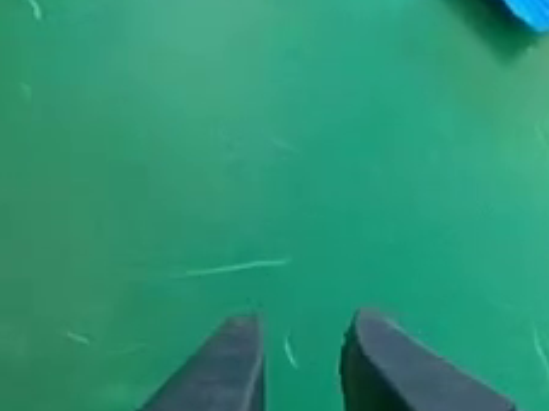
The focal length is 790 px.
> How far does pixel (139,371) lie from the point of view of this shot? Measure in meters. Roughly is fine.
About 0.13 m from the camera.
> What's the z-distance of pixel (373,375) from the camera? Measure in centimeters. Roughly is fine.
Pixel (373,375) sits about 9 cm away.
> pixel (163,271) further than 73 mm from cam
yes
